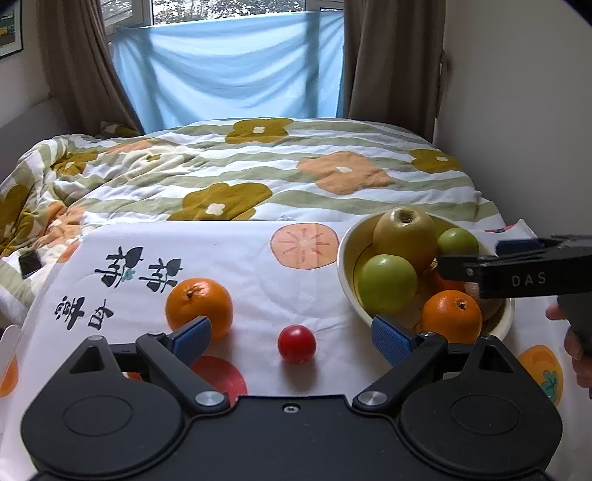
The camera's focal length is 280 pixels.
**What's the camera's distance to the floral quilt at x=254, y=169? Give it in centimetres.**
roughly 82.0 cm

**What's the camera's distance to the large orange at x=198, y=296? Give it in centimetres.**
roughly 21.5 cm

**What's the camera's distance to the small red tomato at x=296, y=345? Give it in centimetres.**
roughly 21.3 cm

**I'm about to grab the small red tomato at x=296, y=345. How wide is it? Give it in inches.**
roughly 1.2 in

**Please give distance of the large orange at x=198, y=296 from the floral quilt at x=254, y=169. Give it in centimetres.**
roughly 67.8 cm

